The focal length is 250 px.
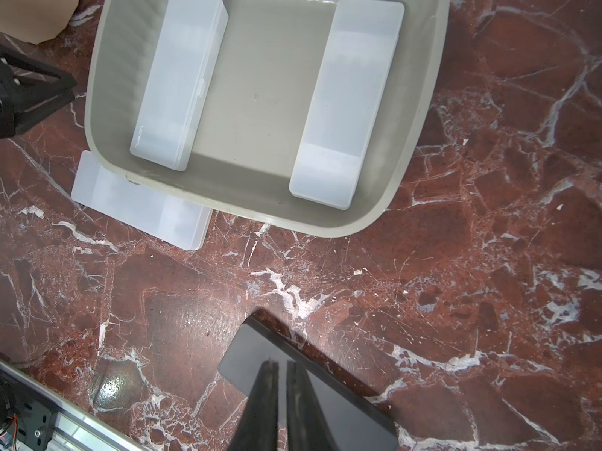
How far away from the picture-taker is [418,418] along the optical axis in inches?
11.13

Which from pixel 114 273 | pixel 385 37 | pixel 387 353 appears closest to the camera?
pixel 385 37

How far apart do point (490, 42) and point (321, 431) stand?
1.168 ft

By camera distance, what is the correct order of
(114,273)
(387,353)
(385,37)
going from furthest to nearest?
(114,273)
(387,353)
(385,37)

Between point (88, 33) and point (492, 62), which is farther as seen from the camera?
point (88, 33)

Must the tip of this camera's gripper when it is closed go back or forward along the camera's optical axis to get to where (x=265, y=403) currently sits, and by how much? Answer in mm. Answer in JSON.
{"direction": "back", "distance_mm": 24}

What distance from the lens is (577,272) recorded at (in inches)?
10.33

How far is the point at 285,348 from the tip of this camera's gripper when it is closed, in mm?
205

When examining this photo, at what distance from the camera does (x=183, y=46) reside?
294 millimetres

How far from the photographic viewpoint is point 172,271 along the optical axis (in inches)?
12.81

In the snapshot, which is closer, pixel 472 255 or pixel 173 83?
pixel 472 255

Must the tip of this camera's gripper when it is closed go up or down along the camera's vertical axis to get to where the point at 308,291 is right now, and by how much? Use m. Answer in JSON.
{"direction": "down", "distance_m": 0.021}

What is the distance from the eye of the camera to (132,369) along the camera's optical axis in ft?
1.096

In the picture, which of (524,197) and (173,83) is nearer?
(524,197)

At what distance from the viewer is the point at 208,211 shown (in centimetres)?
30.2

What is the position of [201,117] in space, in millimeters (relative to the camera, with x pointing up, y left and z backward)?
(129, 129, -317)

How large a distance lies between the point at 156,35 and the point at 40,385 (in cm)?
50.9

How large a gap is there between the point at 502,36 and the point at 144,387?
571mm

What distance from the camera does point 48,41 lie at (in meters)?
0.357

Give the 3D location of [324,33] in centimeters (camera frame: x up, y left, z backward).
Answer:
(20.6, -2.6, -29.4)

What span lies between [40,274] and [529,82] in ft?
2.178

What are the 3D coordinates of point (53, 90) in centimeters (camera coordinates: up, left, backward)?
(14.4, 28.2, -26.7)

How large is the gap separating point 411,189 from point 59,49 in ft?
1.743

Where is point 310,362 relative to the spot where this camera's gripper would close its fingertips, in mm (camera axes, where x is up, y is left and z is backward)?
(-93, -16, -193)

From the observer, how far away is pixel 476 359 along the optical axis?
27.5cm

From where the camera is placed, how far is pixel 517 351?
10.61 inches

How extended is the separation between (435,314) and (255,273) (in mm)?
203
